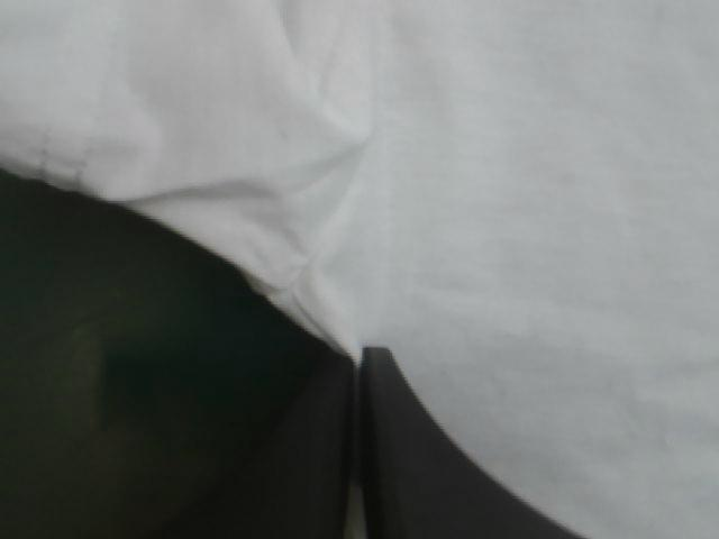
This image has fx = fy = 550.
Relative to the camera, the spot at pixel (715,407) sits at a depth of 132 mm.
From where the picture was taken, the spot at pixel (436,347) is about 126 mm away.
distance from the spot at pixel (436,347) to the spot at pixel (715,407) is roughly 68 mm
In camera coordinates, the T-shirt at pixel (506,225) has a depth of 132 mm.
The spot at pixel (383,376) lies at roughly 101 mm from the camera.
The T-shirt at pixel (506,225) and the spot at pixel (311,208) sit about 47 mm from each other.
